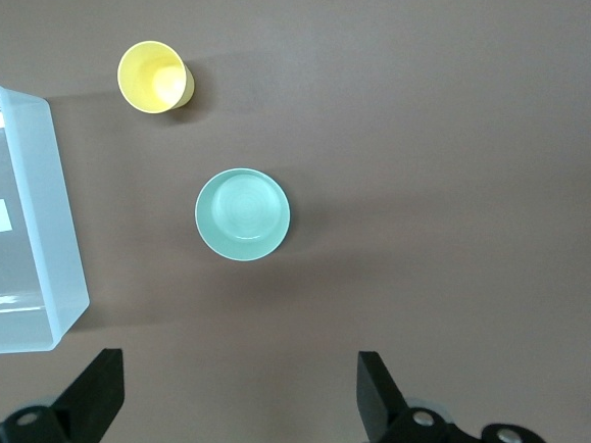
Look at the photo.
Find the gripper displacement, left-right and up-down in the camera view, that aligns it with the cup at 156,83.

left by 13.5 centimeters, up by 19.3 centimeters

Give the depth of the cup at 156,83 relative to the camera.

51.3 centimeters

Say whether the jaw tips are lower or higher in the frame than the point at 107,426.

higher

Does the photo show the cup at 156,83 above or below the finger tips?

above

